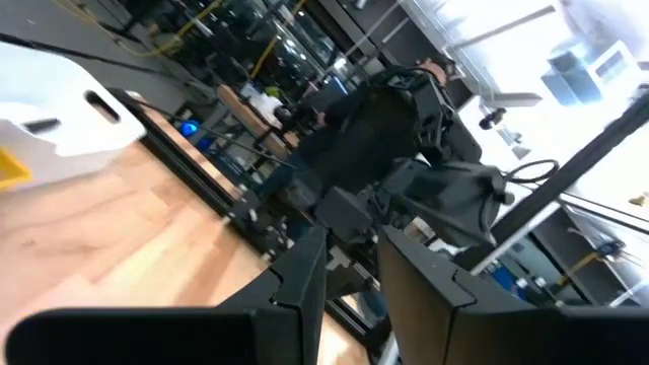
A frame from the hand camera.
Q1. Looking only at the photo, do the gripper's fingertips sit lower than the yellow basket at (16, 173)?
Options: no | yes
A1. yes

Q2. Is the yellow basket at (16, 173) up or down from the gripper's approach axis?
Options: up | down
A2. down

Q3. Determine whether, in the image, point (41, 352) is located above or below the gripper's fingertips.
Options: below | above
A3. below

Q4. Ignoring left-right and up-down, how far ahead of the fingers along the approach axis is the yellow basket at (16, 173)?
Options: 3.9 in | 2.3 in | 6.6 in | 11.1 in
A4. 6.6 in

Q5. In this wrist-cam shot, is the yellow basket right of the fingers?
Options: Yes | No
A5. No

